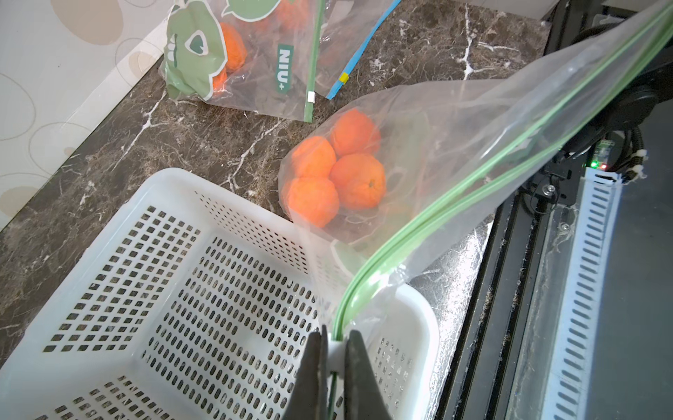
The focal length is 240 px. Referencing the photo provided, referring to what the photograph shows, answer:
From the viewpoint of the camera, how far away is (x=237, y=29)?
0.374 m

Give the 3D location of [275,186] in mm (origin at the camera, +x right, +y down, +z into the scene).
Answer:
(-93, -34, 377)

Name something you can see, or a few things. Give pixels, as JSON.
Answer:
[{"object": "green zip strip", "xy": [473, 180]}]

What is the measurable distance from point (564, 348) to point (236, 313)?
39.9 centimetres

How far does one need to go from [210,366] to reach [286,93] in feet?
1.215

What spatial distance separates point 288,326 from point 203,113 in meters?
0.387

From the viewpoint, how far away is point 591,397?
0.832 feet

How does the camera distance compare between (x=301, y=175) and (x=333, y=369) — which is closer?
(x=333, y=369)

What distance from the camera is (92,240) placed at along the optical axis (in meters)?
0.376

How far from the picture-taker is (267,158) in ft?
1.299

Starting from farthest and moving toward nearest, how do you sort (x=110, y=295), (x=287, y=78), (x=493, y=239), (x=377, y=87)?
(x=377, y=87), (x=287, y=78), (x=493, y=239), (x=110, y=295)

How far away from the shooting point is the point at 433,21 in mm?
468

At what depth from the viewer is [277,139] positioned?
0.408m

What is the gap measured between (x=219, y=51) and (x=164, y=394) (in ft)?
1.546

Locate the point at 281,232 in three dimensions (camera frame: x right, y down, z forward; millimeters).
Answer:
(-53, 22, 240)

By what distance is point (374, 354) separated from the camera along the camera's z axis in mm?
264

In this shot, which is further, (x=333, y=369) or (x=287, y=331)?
(x=287, y=331)

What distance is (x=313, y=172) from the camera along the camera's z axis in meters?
0.307
